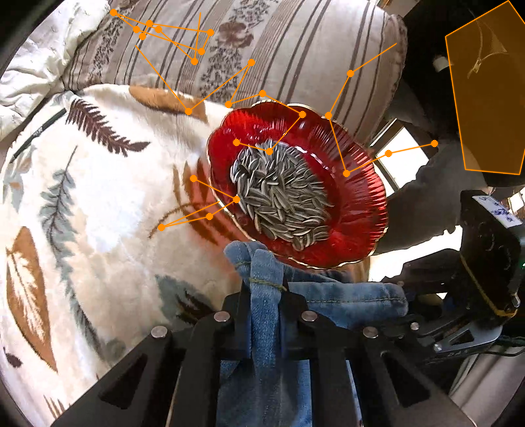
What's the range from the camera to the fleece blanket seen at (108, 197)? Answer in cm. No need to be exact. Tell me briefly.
Approximately 17 cm.
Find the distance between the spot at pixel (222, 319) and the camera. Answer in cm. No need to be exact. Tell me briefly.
Around 8 cm.
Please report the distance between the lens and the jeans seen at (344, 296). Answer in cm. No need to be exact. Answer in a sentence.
The camera is 12 cm from the jeans seen at (344, 296).
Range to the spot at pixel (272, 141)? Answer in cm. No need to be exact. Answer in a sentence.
The camera is 24 cm from the spot at pixel (272, 141).
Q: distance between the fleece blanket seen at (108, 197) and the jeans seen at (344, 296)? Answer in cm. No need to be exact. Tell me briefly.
approx 24 cm
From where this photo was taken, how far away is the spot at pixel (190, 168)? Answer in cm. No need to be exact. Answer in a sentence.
I'd estimate 20 cm.
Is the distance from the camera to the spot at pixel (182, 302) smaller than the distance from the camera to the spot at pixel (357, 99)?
Yep
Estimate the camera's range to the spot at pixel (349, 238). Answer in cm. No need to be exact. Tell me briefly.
Close to 20 cm.
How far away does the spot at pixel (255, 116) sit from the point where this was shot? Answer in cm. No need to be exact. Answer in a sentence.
Its depth is about 22 cm.
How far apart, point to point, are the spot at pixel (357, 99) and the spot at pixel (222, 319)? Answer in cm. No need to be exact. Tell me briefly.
Best guess: 30 cm.
